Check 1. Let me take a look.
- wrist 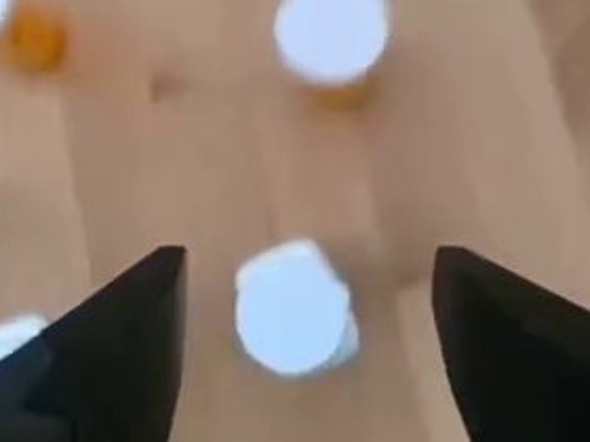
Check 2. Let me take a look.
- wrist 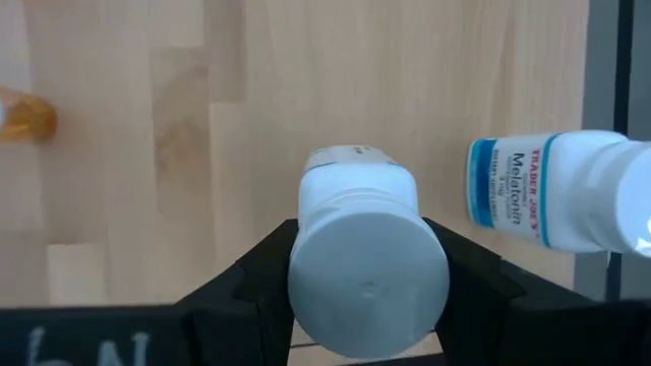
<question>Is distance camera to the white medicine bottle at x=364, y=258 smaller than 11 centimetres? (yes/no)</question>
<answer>yes</answer>
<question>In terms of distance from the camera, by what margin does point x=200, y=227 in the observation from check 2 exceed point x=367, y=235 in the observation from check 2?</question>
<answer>22.7 centimetres</answer>
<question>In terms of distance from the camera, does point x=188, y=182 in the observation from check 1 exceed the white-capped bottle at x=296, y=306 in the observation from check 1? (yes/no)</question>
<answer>yes</answer>
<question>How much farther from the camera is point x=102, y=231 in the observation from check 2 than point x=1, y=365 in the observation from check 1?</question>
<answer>22.1 centimetres</answer>
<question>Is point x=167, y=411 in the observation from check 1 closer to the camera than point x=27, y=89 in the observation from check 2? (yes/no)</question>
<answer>yes</answer>
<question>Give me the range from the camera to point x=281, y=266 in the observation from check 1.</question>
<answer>24.0 centimetres</answer>
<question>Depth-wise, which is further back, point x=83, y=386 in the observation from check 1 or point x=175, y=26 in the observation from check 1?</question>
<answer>point x=175, y=26 in the observation from check 1</answer>
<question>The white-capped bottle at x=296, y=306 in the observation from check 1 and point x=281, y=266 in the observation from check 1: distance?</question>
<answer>1.4 centimetres</answer>
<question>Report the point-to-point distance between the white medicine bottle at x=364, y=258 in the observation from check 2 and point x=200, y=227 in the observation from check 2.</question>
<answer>25.8 centimetres</answer>
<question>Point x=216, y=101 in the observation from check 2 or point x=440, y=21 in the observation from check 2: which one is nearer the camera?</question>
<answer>point x=440, y=21 in the observation from check 2</answer>
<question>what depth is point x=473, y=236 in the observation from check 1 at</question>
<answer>31.8 centimetres</answer>
